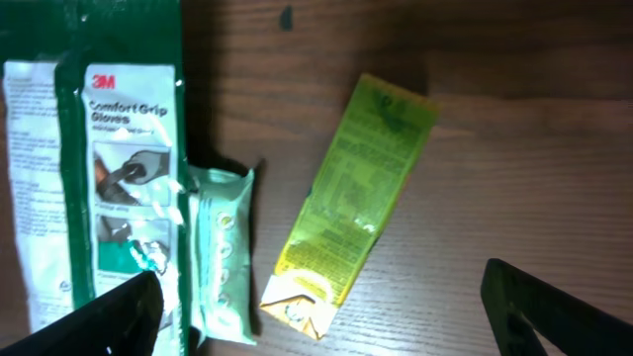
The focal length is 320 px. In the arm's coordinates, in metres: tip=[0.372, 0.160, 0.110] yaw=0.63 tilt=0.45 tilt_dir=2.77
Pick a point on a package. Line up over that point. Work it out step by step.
Package: at (381, 136)
Going straight down, the gripper lands at: (347, 240)
Offset right in the image ≈ 0.016 m
Offset up in the image ≈ 0.050 m
Image right, in the arm's axes = (cos(yaw), sin(yaw)) = (cos(0.63), sin(0.63)) = (0.808, 0.589)
Image up, in the arm's axes = (-sin(yaw), cos(yaw)) = (-0.589, 0.808)
Move = offset right · image right + offset up · image up = 0.016 · (0.808, 0.589) + 0.050 · (-0.589, 0.808) = (-0.017, 0.050) m
Goal = tip + move = (0.372, 0.160) + (-0.017, 0.050) = (0.355, 0.210) m
Length of the move = √((-0.017)² + 0.050²) = 0.053 m
Lined up before the move (within 0.02 m)? 0.053 ≥ 0.02, so no
